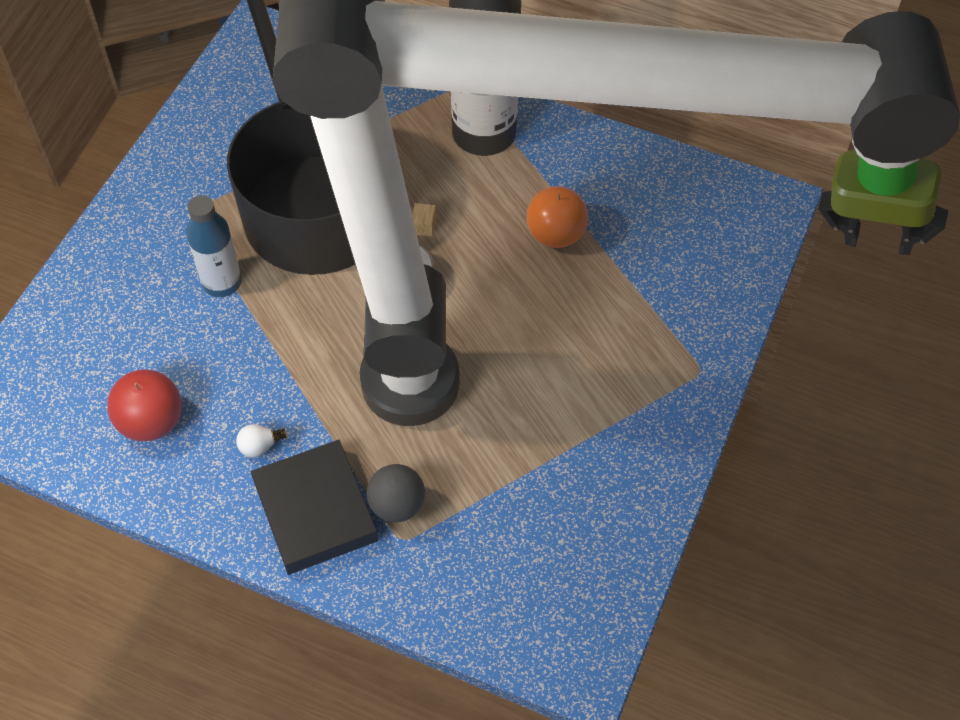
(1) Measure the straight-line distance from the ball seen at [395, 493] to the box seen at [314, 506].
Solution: About 0.3 ft
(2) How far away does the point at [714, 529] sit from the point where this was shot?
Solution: About 7.6 ft
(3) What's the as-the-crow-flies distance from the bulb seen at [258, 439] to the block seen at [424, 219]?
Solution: About 1.2 ft
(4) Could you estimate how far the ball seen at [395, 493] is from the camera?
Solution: About 4.8 ft
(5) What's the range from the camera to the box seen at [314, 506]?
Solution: About 4.9 ft
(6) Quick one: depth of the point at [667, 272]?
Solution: About 5.6 ft
